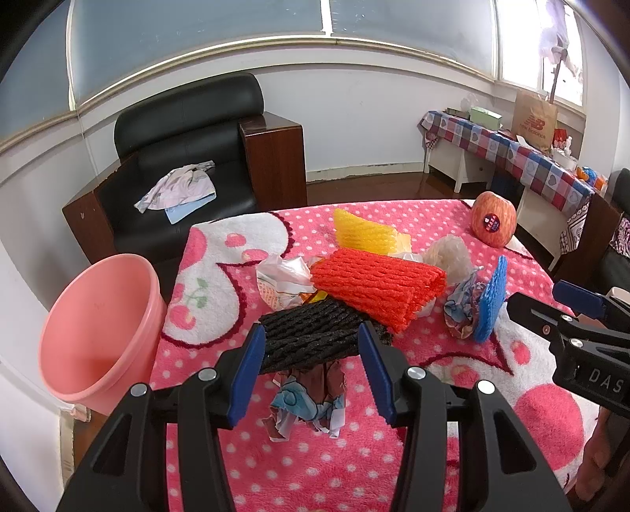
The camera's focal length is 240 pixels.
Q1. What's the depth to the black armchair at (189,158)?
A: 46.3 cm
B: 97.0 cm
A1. B

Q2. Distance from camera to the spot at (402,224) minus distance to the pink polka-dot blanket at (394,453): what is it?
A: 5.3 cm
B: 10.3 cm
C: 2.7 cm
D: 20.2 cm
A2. D

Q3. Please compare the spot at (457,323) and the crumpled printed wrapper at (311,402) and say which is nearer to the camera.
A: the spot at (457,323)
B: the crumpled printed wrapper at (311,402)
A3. B

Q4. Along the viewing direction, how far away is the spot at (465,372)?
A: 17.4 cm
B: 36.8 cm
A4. A

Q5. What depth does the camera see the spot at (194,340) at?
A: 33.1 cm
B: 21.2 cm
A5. B

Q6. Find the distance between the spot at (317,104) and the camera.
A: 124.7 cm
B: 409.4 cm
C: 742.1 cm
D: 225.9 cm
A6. A

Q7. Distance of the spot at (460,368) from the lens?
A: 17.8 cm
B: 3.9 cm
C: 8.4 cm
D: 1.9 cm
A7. A

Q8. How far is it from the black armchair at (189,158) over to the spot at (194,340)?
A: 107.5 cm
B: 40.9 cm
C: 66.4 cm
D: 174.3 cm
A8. A

